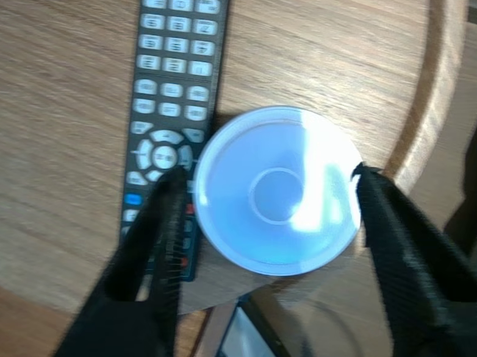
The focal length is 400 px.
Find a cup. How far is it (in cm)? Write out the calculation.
Pixel: (277, 210)
Edge pixels: (275, 275), (278, 106)
Size in the image = sqrt((278 - 275)**2 + (275 - 106)**2) = 169 px
Real size ~ 7.5 cm
Depth = focal length * real size / size in the image = 400 * 7.5 / 169 = 17.8 cm
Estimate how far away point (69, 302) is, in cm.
25.7
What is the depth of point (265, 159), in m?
0.18
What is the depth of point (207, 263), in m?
0.24
